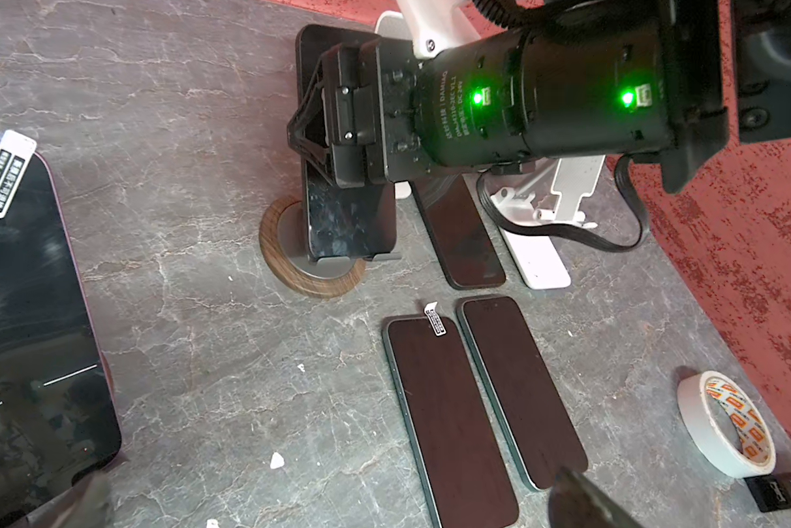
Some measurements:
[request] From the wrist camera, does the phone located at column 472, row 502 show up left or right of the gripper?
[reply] Right
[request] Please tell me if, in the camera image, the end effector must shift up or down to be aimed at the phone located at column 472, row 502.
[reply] Down
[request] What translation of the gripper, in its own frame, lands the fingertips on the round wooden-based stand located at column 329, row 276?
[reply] Right 0.1 inches / down 3.6 inches / forward 9.5 inches
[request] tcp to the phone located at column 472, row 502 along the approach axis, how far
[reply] 5.3 inches
